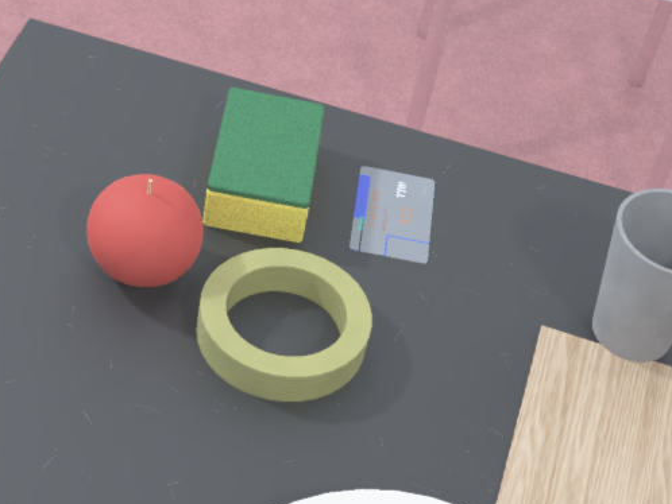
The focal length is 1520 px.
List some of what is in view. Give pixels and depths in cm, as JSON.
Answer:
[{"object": "sponge", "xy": [263, 165], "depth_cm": 101.8}, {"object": "card", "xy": [393, 214], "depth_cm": 106.0}, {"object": "cup", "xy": [651, 291], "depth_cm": 93.9}]

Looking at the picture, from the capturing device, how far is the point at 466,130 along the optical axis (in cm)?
248.7

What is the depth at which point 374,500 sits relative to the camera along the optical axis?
2.814 feet

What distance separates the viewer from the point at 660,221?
0.988 meters

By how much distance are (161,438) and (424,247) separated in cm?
24.6

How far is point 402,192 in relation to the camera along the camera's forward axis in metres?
1.078

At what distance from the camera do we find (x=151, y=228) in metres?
0.931

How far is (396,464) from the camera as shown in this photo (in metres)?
0.909

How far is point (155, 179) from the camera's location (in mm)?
954

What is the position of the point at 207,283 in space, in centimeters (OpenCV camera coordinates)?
(-8.0, 2.0, 95.5)

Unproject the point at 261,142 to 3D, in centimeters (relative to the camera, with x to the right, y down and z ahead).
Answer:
(-5.0, -7.4, 103.3)

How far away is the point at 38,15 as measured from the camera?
2.510m
